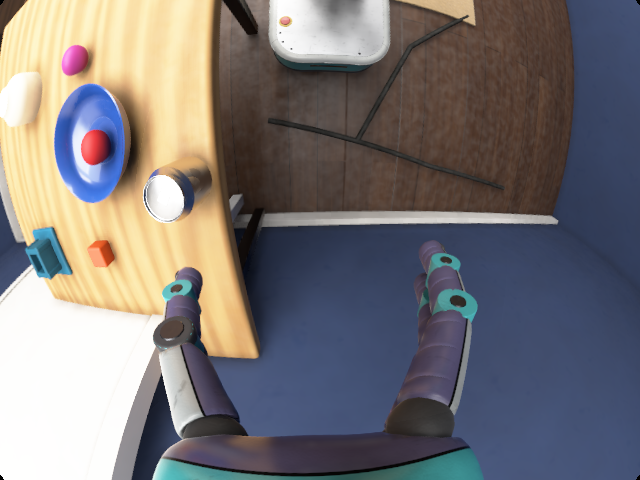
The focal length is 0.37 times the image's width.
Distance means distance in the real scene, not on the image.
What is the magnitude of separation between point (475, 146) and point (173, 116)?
1383 mm

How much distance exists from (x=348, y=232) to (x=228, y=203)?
2.589 ft

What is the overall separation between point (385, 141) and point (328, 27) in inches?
23.37

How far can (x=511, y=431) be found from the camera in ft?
0.917

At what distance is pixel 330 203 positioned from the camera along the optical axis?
3.883ft

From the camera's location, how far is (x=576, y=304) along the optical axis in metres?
0.557

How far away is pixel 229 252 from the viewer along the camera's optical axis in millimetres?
366

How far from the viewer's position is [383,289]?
746mm

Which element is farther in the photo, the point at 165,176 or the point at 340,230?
the point at 340,230

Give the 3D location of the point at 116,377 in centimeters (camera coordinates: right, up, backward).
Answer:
(-37.6, -25.4, -27.4)

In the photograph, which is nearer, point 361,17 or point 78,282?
point 78,282

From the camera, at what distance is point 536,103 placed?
90.5 centimetres

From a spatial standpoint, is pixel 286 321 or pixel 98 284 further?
pixel 286 321

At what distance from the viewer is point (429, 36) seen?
2.485ft

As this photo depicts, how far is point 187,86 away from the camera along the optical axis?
235 mm

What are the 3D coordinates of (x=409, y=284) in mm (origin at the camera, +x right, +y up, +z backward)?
(304, -151, -764)

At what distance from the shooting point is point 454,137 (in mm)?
1040

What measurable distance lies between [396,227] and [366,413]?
90.7 cm

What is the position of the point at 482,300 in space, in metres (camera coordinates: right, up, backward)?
(0.555, -0.206, -0.667)

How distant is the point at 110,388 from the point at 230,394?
26.0cm

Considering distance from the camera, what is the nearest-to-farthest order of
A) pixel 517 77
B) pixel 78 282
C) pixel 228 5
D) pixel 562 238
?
pixel 78 282
pixel 228 5
pixel 517 77
pixel 562 238

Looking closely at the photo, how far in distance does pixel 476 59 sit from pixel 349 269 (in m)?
1.288

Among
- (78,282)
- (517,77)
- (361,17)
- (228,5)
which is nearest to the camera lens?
(78,282)
